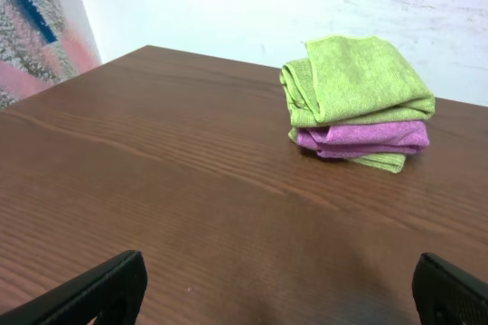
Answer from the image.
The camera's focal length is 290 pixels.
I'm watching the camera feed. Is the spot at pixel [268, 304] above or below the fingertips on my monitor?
The spot at pixel [268, 304] appears below the fingertips in the photo.
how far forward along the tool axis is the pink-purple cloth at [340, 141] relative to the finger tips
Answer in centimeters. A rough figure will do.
Roughly 23 cm ahead of the tips.
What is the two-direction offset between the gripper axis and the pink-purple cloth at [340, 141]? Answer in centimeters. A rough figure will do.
It's 7 cm right and 5 cm down in the gripper's frame.
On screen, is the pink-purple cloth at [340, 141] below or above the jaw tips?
In the shot, the pink-purple cloth at [340, 141] is above the jaw tips.
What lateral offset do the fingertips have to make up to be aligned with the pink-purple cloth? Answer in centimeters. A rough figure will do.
Something like 7 cm right.
